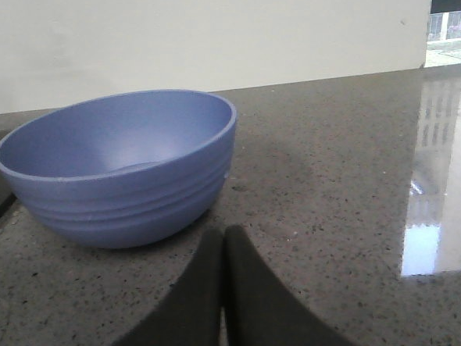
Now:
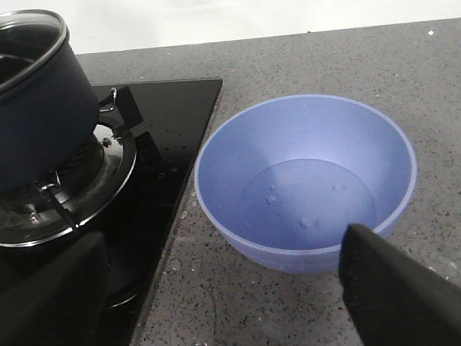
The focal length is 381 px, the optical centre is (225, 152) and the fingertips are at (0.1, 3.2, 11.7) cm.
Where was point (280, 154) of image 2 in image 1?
[118, 159]
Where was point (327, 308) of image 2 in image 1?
[157, 287]
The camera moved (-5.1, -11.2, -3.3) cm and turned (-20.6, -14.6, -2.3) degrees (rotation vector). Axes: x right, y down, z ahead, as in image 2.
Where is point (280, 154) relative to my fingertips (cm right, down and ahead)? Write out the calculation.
Match in image 1: (118, 159)
Lens distortion: small
Without the rotation = (118, 159) rotated by (20.6, 14.6, 2.3) degrees = (218, 16)
Shift in y = 16 - 154 = -138 px
Pixels from centre = 16 - 152 = -136 px
Depth = (focal length · move down - pixels from centre · move ahead) / shift = (381 · (-11.2) - (-136) · (-3.3)) / (-138) = (-4267.2 - 448.8) / (-138) = -4716 / (-138) = 34.2 cm
Right of the camera = (x - centre x) · depth / focal length = (280 - 225) · 34.2 / 381 = 4.9 cm
Down from the camera = (y - centre y) · depth / focal length = (154 - 152) · 34.2 / 381 = 0.2 cm
Offset = (right, down, depth) - fingertips = (4.9, 0.2, 34.2) - (0.1, 3.2, 11.7) = (4.8, -3.0, 22.5) cm
If I closed now, would that point be between the fingertips? no
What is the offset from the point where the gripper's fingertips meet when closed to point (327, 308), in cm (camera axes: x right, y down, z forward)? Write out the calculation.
Match in image 1: (157, 287)
Lens distortion: small
Without the rotation = (157, 287) rotated by (20.6, 14.6, 2.3) degrees = (255, 143)
Shift in y = 143 - 308 = -165 px
Pixels from centre = 143 - 152 = -9 px
Depth = (focal length · move down - pixels from centre · move ahead) / shift = (381 · (-11.2) - (-9) · (-3.3)) / (-165) = (-4267.2 - 29.7) / (-165) = -4296.9 / (-165) = 26.0 cm
Right of the camera = (x - centre x) · depth / focal length = (327 - 225) · 26.0 / 381 = 7.0 cm
Down from the camera = (y - centre y) · depth / focal length = (308 - 152) · 26.0 / 381 = 10.6 cm
Offset = (right, down, depth) - fingertips = (7.0, 10.6, 26.0) - (0.1, 3.2, 11.7) = (6.9, 7.4, 14.3) cm
If I closed now, would that point be between the fingertips? no
